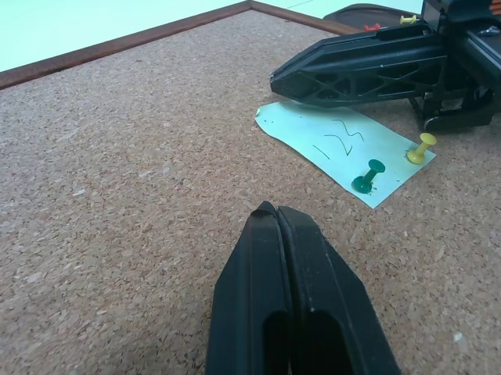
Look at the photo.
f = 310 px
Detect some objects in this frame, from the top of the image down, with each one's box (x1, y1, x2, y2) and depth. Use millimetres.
- cork board: [0, 11, 501, 375]; 123 mm
- paper note: [255, 102, 435, 209]; 143 mm
- yellow push pin: [407, 133, 437, 164]; 135 mm
- green push pin: [352, 159, 385, 194]; 123 mm

